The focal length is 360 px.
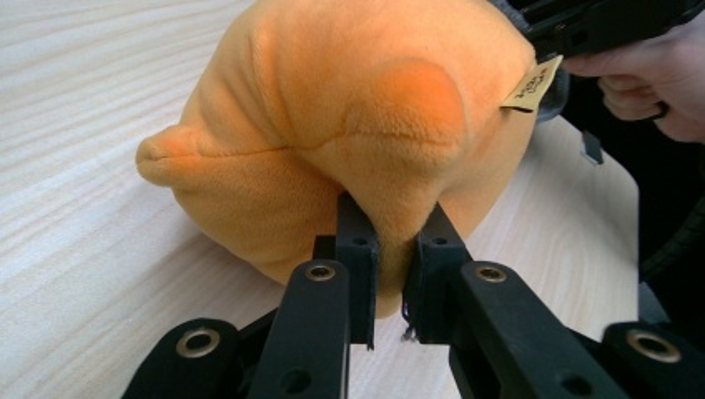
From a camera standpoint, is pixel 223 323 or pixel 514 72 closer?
pixel 223 323

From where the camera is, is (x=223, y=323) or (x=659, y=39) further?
(x=659, y=39)

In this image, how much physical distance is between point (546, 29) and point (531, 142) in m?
0.12

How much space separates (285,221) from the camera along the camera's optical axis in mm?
104

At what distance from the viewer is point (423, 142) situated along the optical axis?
0.242 feet

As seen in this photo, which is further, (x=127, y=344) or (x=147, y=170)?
(x=127, y=344)

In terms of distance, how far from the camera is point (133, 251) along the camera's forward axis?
142 mm

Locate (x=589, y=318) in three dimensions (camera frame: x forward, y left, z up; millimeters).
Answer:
(230, -152, -76)

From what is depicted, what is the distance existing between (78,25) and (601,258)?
0.37m

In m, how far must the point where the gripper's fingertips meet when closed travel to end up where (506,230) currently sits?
0.16

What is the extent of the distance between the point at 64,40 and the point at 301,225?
0.18m

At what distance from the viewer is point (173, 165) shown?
9.6 centimetres

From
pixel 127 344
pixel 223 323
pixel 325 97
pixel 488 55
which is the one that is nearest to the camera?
pixel 223 323

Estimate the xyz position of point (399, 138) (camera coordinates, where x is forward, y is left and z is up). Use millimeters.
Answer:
(74, -10, 12)

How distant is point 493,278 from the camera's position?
7.1cm

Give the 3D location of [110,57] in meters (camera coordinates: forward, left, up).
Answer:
(0.189, 0.128, 0.075)

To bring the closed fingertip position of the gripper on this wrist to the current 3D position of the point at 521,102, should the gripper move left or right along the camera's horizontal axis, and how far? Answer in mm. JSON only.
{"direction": "right", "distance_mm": 34}

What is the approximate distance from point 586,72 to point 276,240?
238 mm

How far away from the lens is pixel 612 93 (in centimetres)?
26.5

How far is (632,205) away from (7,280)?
0.45m

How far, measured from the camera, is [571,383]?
0.05 meters

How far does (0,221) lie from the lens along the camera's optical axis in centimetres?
12.9

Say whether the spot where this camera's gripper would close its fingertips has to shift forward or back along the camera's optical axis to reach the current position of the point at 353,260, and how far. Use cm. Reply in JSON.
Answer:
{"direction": "back", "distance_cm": 3.5}

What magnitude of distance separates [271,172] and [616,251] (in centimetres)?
29.8

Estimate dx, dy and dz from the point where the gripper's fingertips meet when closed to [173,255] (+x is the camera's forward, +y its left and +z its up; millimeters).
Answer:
(34, 83, -15)

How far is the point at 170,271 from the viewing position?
5.64 inches

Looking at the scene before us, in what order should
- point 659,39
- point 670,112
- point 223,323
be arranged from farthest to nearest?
1. point 670,112
2. point 659,39
3. point 223,323
